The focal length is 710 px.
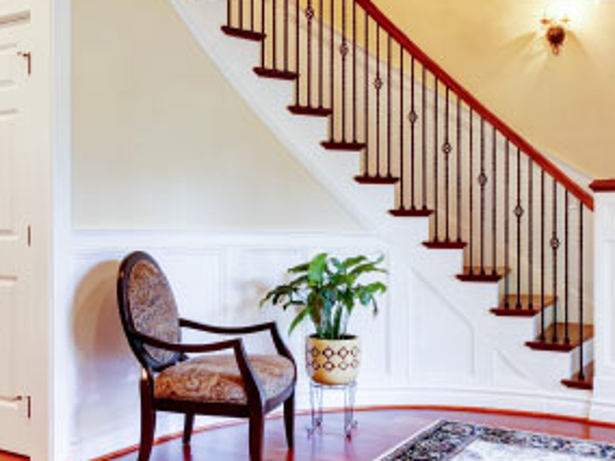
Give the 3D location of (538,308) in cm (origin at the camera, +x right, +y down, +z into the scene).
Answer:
(145, 49, 433)

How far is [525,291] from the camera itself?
16.6 feet

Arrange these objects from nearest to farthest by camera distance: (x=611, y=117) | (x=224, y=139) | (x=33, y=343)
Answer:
(x=33, y=343) < (x=224, y=139) < (x=611, y=117)

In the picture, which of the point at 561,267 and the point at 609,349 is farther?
the point at 561,267

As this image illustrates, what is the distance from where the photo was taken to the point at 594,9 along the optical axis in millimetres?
4928

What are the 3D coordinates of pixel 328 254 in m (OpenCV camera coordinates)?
(0.14, 0.15, 4.32)

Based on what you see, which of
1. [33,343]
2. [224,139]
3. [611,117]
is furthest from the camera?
[611,117]

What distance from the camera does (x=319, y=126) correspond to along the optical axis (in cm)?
438

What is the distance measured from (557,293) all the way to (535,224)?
523 millimetres

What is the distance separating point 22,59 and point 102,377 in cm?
158

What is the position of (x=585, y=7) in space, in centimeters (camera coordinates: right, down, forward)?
(202, -161, 496)

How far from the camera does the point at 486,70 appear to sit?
5.34 metres

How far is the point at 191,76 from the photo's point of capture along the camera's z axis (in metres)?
3.88

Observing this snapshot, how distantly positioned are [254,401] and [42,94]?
1676 mm

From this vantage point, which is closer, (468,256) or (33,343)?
(33,343)

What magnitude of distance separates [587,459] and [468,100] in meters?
2.27

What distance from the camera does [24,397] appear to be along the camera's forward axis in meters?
3.51

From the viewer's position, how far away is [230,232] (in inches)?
159

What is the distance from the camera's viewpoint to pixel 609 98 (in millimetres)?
4869

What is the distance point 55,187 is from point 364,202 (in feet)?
6.14

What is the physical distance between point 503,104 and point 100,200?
3.16m

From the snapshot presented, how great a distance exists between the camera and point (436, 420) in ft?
13.1

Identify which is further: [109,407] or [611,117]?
[611,117]
